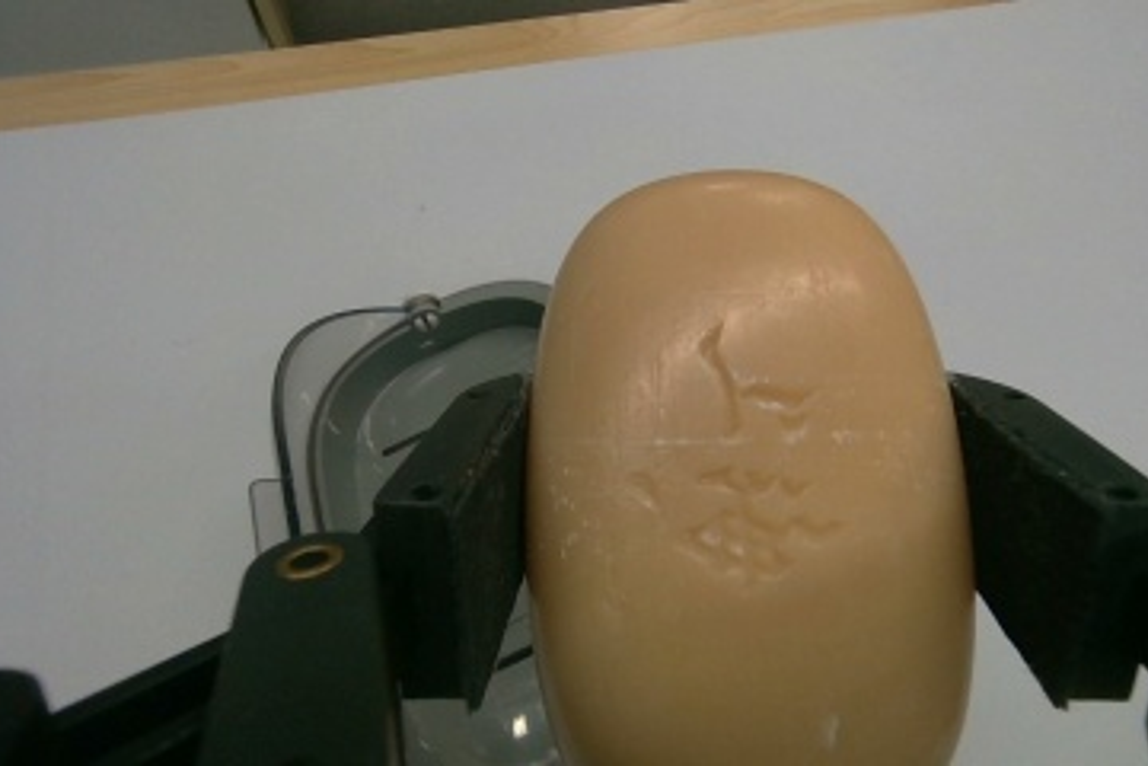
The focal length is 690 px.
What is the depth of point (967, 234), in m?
0.298
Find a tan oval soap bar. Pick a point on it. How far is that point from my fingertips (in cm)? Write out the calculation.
Where the fingertips would meet: pixel (722, 429), depth ≈ 11.4 cm
Tan oval soap bar: pixel (750, 560), depth ≈ 7.5 cm
Forward = object depth − fingertip depth = 7.5 − 11.4 = -3.9 cm
Right of the fingertips ≈ 0.0 cm
Down from the fingertips ≈ 1.2 cm
Straight-line distance = √(forward² + right² + down²) = √((-3.9)² + 0.0² + 1.2²) = 4.1 cm
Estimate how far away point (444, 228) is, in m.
0.275
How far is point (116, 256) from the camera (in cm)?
25.4
